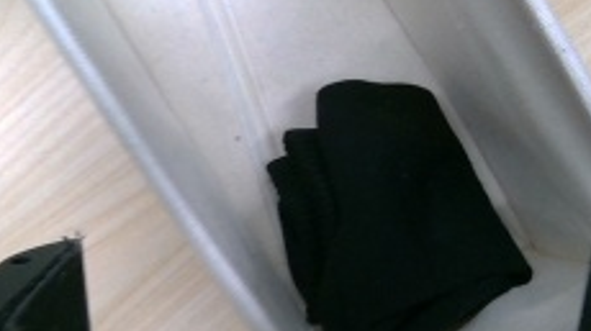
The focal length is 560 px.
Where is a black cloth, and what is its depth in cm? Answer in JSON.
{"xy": [404, 257], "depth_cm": 18.7}
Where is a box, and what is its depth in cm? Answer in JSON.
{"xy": [209, 21], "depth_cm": 23.0}
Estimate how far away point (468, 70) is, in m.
0.19
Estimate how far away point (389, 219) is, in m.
0.19
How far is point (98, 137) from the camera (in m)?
0.24
